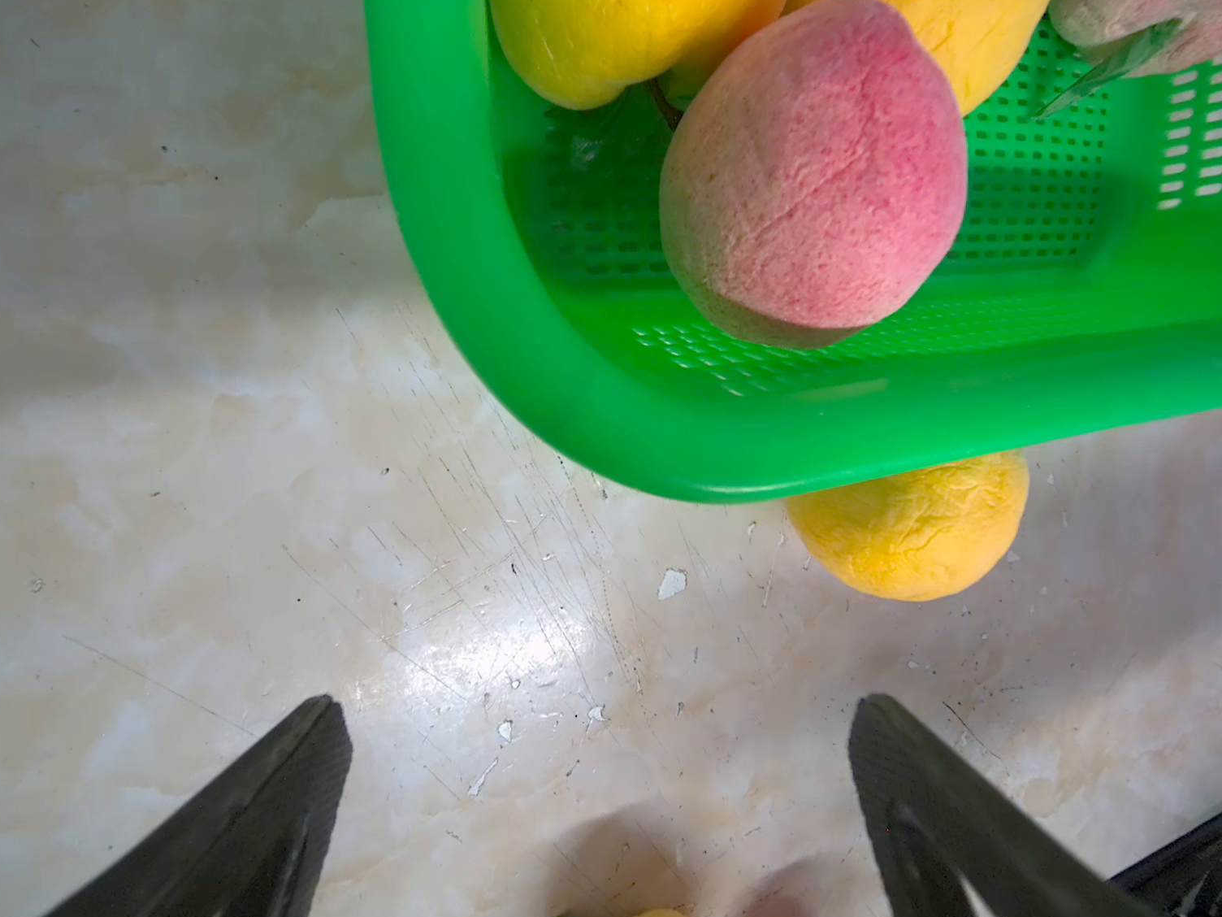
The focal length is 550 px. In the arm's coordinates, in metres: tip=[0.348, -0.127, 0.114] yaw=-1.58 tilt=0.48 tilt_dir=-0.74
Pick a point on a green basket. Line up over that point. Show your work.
Green basket: pixel (446, 232)
Going straight down, the gripper lands at: (494, 547)
Error right in the picture ≈ -0.021 m
Error up in the picture ≈ 0.079 m
Picture right, in the arm's axes = (cos(yaw), sin(yaw)) = (cos(-1.58), sin(-1.58)) = (-0.009, -1.000)
Picture up, in the arm's axes = (-sin(yaw), cos(yaw)) = (1.000, -0.009)
Move = error right * picture right + error up * picture up = -0.021 * (-0.009, -1.000) + 0.079 * (1.000, -0.009) = (0.079, 0.020) m
New position = tip + move = (0.348, -0.127) + (0.079, 0.020) = (0.427, -0.107) m
Length of the move = sqrt(0.079^2 + 0.020^2) = 0.081 m
Lined up before moving (within 0.02 m)? 0.081 >= 0.02, so no
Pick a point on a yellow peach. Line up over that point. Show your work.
Yellow peach: pixel (912, 536)
Going straight down, the gripper lands at: (494, 547)
Error right in the picture ≈ 0.120 m
Error up in the picture ≈ 0.008 m
Picture right, in the arm's axes = (cos(yaw), sin(yaw)) = (cos(-1.58), sin(-1.58)) = (-0.009, -1.000)
Picture up, in the arm's axes = (-sin(yaw), cos(yaw)) = (1.000, -0.009)
Move = error right * picture right + error up * picture up = 0.120 * (-0.009, -1.000) + 0.008 * (1.000, -0.009) = (0.007, -0.120) m
New position = tip + move = (0.348, -0.127) + (0.007, -0.120) = (0.355, -0.247) m
Length of the move = sqrt(0.007^2 + (-0.120)^2) = 0.120 m
Lined up before moving (within 0.02 m)? 0.120 >= 0.02, so no
